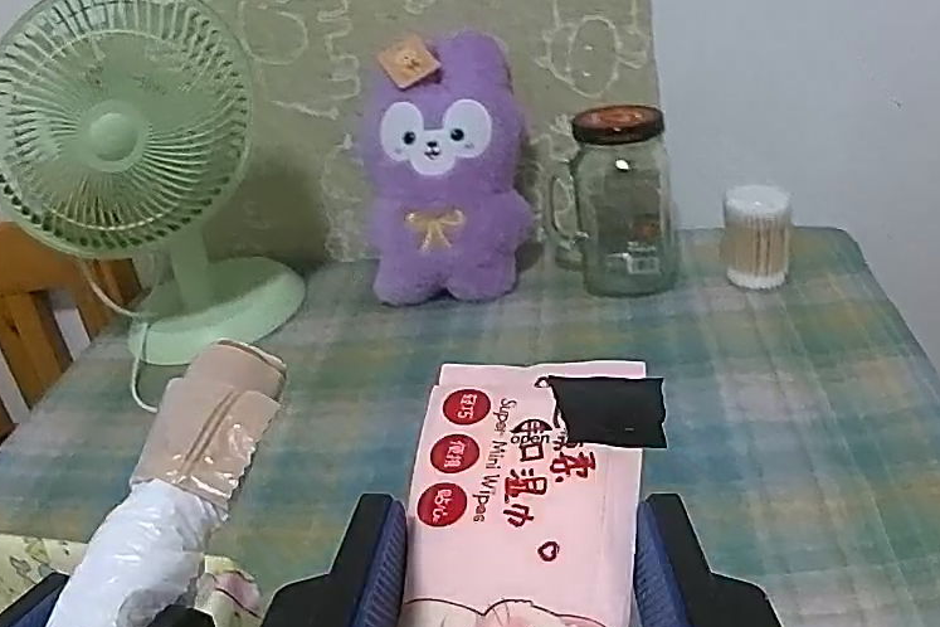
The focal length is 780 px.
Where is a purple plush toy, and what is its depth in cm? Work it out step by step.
Location: (451, 220)
Endpoints: (435, 41), (455, 296)
Size in the image = sqrt((455 - 435)**2 + (296 - 41)**2) = 256 px
Physical size ~ 21.7 cm
Distance = focal length * physical size / size in the image = 780 * 21.7 / 256 = 66.1 cm
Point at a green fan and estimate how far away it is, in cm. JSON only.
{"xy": [116, 101], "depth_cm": 47.0}
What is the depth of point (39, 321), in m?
0.78
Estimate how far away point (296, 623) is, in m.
0.09
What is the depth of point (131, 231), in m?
0.52
